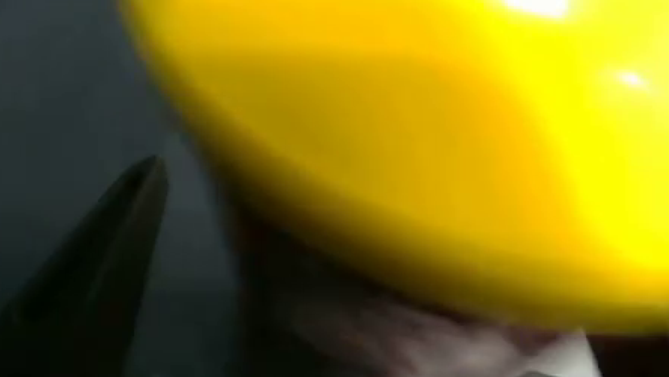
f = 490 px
Depth-wise, the point at (47, 145) or the point at (5, 30): which comes first?
A. the point at (5, 30) B. the point at (47, 145)
-> B.
Depth-wise, the point at (187, 254) or the point at (171, 134): which comes first?
A. the point at (187, 254) B. the point at (171, 134)
-> A.
Depth-wise, the point at (106, 76) or the point at (48, 171): which comes first?
A. the point at (48, 171) B. the point at (106, 76)
-> A.
What's the camera's distance to the point at (97, 148)?
A. 14.8 cm B. 85.7 cm C. 26.5 cm D. 47.7 cm
-> C.
